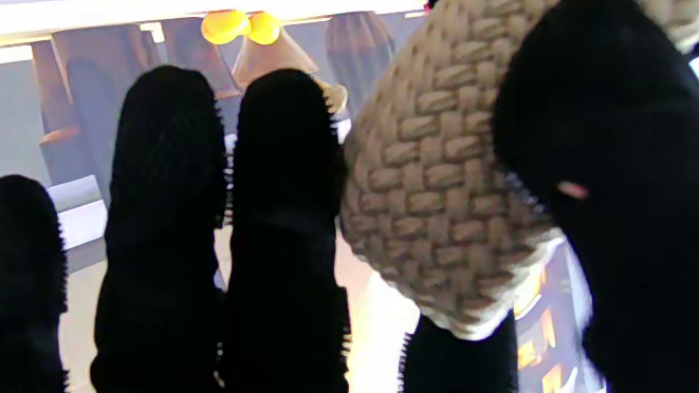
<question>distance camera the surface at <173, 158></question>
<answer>~9.8 cm.</answer>
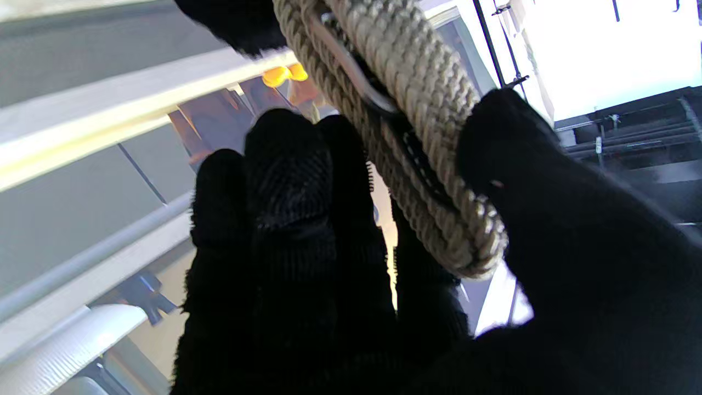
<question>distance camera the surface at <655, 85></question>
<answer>~365.4 cm.</answer>
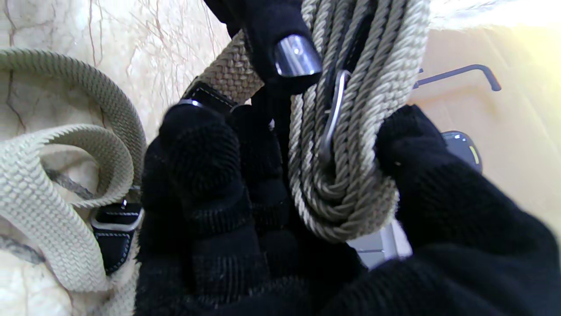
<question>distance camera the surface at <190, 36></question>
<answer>~40.5 cm.</answer>
